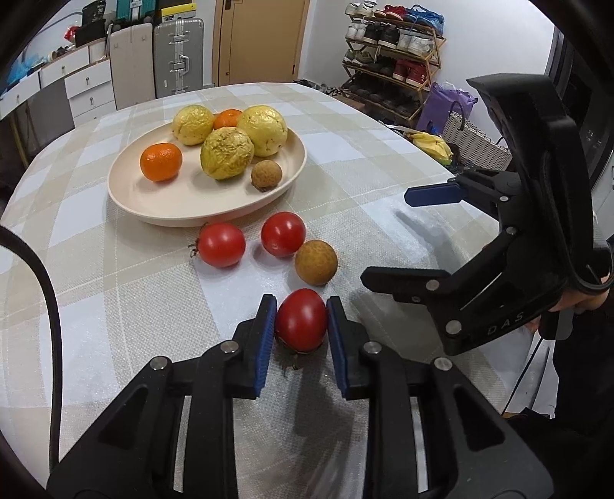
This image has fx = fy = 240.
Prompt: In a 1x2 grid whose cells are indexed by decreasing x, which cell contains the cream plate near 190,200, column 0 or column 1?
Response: column 1

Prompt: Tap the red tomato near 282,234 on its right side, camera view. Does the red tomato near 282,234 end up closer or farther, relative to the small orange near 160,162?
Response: closer

